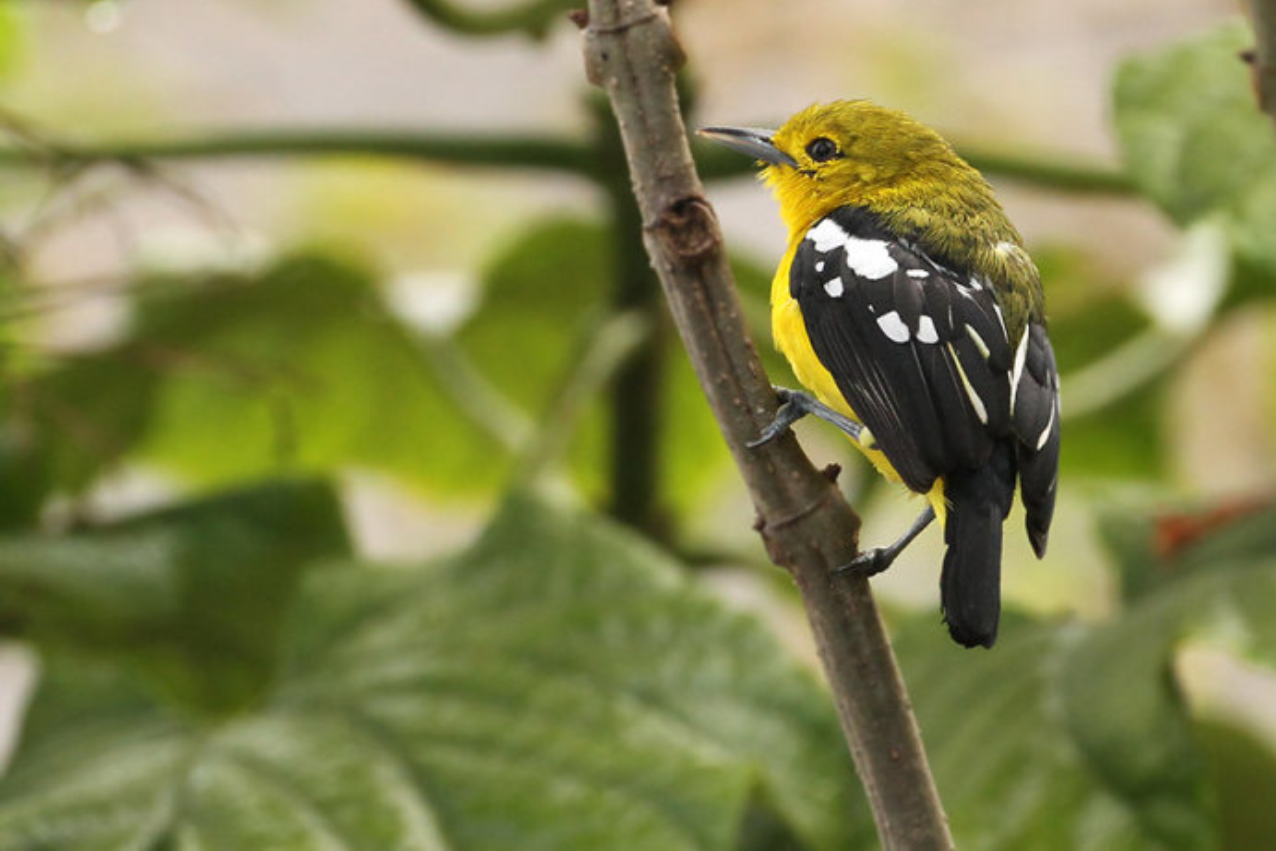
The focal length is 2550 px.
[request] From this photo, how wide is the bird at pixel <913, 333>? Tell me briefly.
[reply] Probably around 5.2 centimetres.
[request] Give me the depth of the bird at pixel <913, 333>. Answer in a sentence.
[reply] The bird at pixel <913, 333> sits about 46.8 centimetres away.
